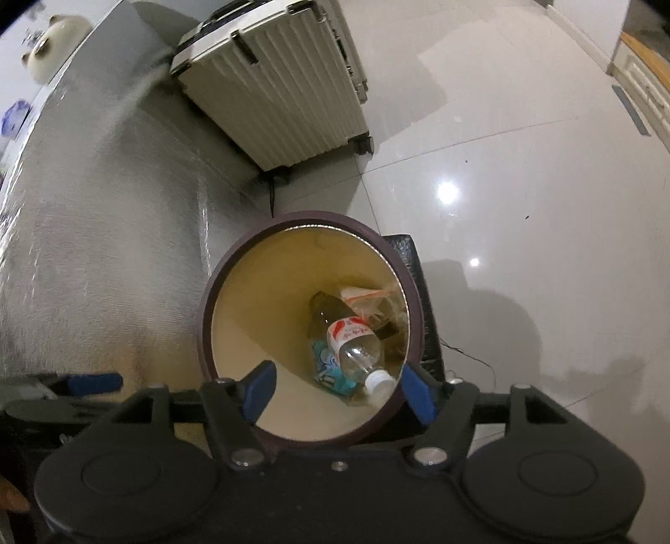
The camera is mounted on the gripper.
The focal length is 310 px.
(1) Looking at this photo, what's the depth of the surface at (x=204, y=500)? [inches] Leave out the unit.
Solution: 1.6
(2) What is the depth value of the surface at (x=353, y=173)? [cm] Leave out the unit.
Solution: 88.6
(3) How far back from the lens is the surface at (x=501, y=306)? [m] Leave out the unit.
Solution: 0.704
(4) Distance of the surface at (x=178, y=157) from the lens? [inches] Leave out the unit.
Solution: 19.5
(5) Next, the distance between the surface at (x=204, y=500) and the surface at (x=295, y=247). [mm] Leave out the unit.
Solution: 339
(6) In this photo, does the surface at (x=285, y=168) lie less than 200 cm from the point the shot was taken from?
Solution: Yep
